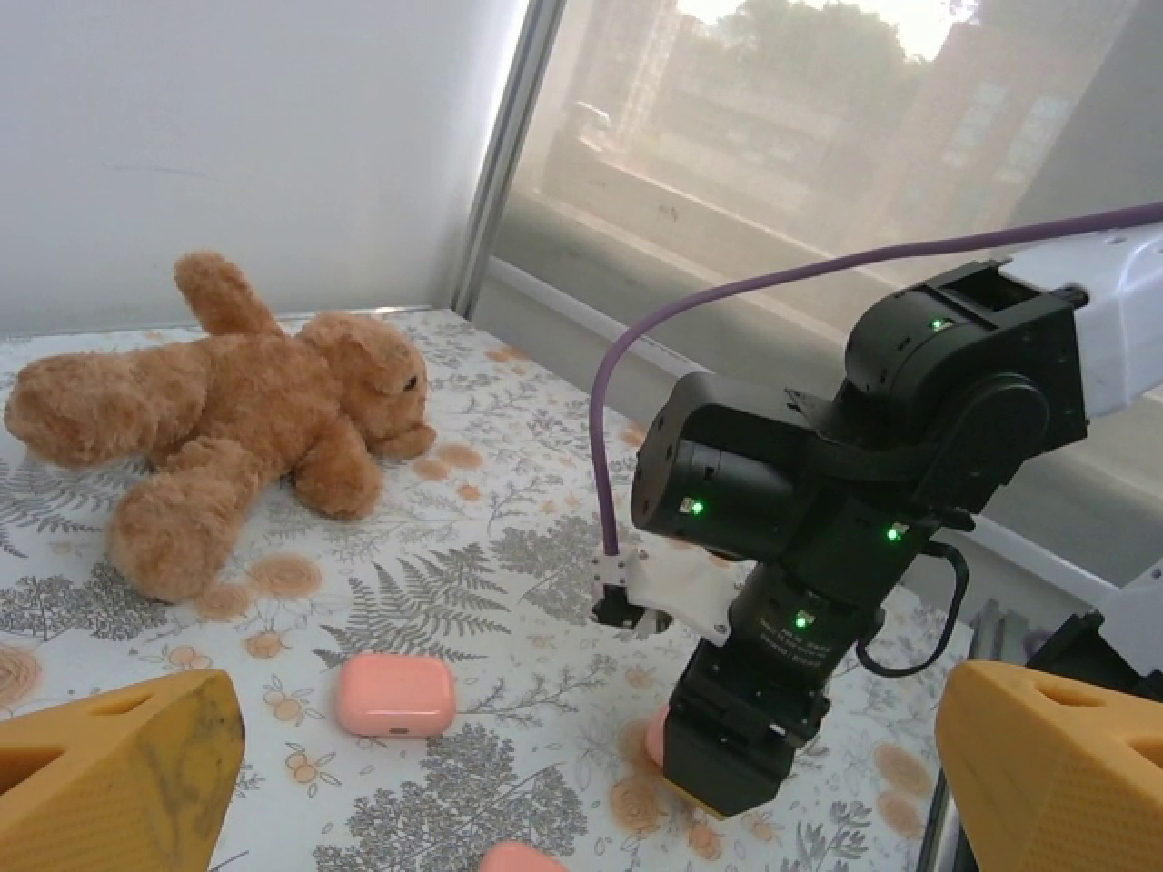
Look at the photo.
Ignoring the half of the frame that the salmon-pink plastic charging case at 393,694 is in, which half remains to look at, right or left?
Right
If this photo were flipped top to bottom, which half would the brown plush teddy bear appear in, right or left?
Left
